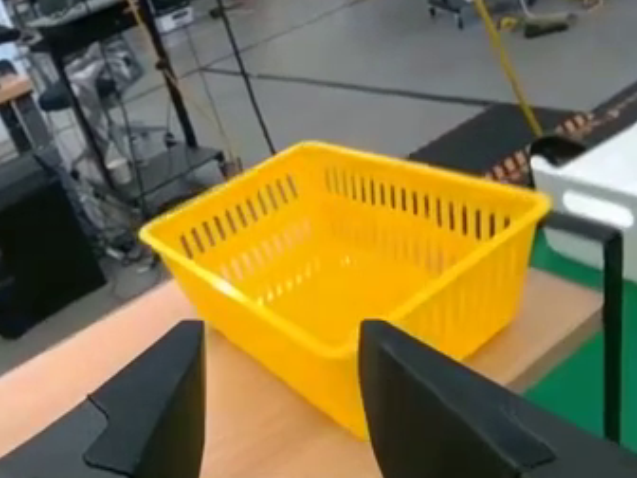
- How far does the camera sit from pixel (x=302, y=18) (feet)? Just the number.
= 18
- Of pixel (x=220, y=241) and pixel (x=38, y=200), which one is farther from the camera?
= pixel (x=38, y=200)
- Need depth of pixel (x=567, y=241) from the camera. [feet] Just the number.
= 2
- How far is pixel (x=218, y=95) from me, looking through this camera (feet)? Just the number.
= 14
